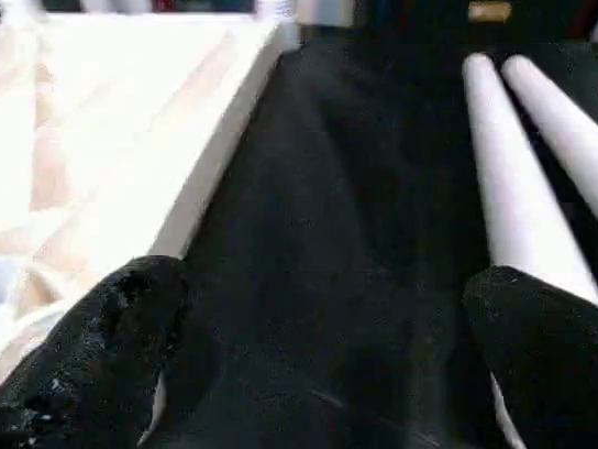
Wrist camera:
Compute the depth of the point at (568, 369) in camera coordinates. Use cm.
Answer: 6.7
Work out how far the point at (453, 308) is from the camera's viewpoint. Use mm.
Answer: 217
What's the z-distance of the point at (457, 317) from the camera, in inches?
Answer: 8.4
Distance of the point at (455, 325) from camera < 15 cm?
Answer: no
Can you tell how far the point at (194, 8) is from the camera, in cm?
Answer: 79.8
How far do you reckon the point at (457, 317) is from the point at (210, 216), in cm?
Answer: 16.5
